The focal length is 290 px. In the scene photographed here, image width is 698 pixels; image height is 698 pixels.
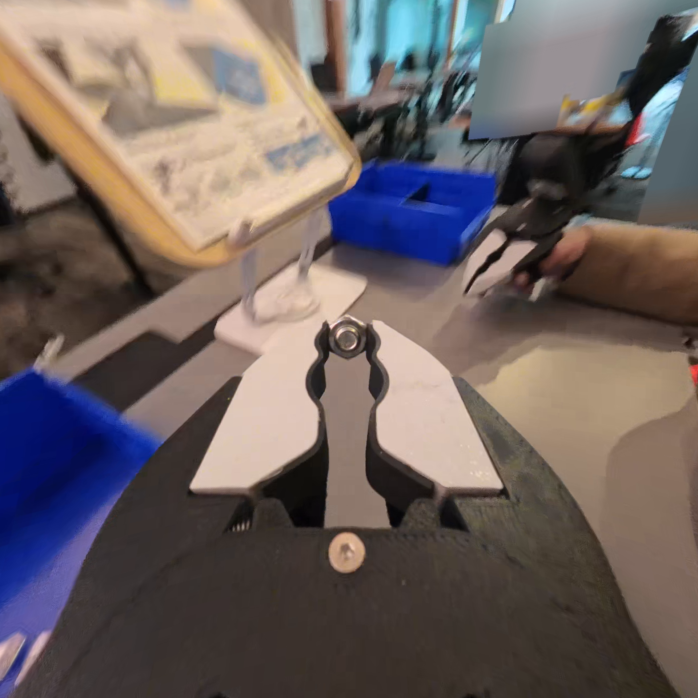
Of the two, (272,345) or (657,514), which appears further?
(272,345)

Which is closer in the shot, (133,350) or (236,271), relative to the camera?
(133,350)

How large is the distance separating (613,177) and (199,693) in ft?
14.37

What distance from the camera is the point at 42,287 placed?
2.00 meters

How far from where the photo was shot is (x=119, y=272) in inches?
85.56

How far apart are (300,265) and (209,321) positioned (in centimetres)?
17.8

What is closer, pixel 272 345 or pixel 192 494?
pixel 192 494

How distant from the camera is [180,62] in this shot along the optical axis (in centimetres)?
31.0

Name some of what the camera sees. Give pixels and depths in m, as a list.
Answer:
- white stand [294,298]: 0.483 m
- nut [345,337]: 0.122 m
- blue bin [56,434]: 0.299 m

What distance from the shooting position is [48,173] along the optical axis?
311.2 centimetres

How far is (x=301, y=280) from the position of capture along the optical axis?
1.719 ft

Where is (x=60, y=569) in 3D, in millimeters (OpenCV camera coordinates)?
(-241, 184, 245)

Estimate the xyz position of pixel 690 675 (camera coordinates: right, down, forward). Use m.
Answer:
(0.217, 0.207, 0.186)

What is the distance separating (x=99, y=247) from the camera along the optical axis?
249.8cm

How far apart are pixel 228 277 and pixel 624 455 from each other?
623 millimetres

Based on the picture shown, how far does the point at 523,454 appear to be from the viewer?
70 millimetres

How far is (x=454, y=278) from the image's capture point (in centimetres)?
51.8

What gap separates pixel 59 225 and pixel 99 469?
3945 millimetres
